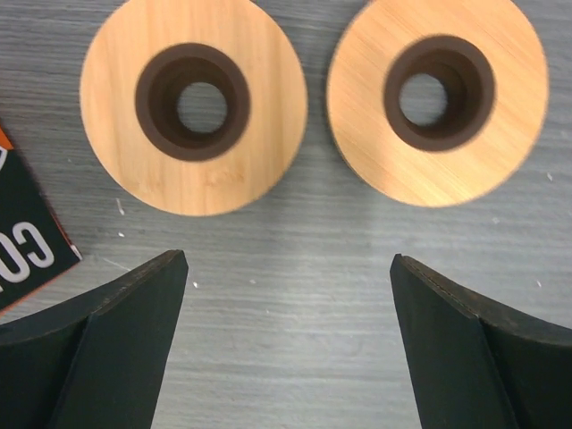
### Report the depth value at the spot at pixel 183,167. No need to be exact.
about 210 millimetres

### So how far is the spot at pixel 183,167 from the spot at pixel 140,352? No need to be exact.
about 122 millimetres

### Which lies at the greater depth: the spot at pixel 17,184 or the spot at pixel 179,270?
the spot at pixel 17,184

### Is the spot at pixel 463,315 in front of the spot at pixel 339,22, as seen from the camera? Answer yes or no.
yes

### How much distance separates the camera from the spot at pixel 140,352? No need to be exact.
about 107 millimetres

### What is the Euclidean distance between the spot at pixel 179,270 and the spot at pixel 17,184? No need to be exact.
about 139 millimetres

